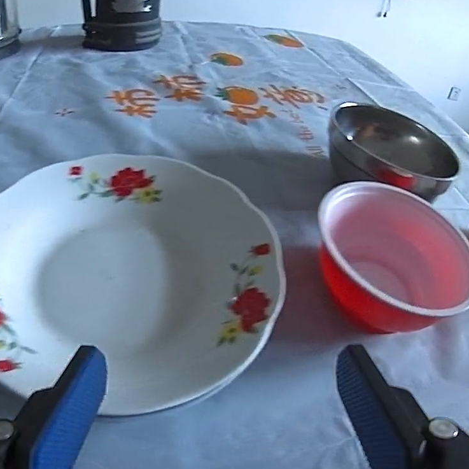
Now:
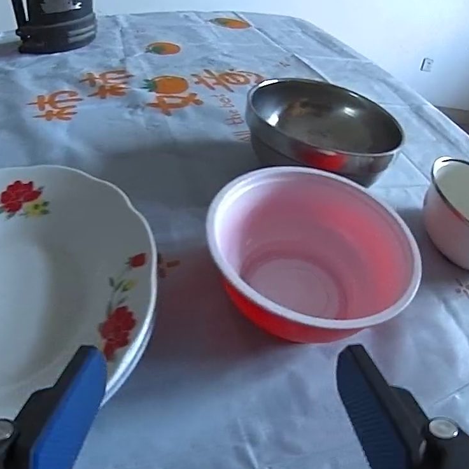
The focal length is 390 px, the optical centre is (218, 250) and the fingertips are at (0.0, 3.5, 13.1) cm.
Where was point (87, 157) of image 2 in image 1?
[175, 154]
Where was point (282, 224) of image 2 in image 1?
[363, 232]
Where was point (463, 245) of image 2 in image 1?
out of view
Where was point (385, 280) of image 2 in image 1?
[451, 284]
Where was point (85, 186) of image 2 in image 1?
[199, 179]
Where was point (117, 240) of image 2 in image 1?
[235, 231]
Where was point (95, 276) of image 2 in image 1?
[212, 262]
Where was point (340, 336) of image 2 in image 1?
[423, 325]
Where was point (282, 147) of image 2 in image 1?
[362, 164]
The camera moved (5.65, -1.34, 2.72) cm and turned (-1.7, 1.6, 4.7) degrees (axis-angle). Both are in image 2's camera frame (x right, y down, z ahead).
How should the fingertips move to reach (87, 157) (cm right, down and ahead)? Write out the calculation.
Same point in image 1: (175, 154)
Lens distortion: too large to triangulate
Depth by eye ≈ 31.2 cm
Right of the camera ≈ -11.2 cm
Down from the camera ≈ -7.9 cm
From the fingertips = (right, down, depth) - fingertips = (-11.2, -7.9, 31.2) - (0.0, 3.5, 13.1) = (-11.2, -11.4, 18.1) cm
Between the fingers? no
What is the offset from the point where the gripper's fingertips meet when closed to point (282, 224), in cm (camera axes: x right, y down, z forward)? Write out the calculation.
Same point in image 1: (363, 232)
Lens distortion: too large to triangulate
Depth by eye ≈ 24.6 cm
Right of the camera = (x - centre x) · depth / focal length = (282 - 218) · 24.6 / 390 = 4.0 cm
Down from the camera = (y - centre y) · depth / focal length = (224 - 250) · 24.6 / 390 = -1.6 cm
From the fingertips = (right, down, depth) - fingertips = (4.0, -1.6, 24.6) - (0.0, 3.5, 13.1) = (4.0, -5.1, 11.5) cm
Between the fingers? no
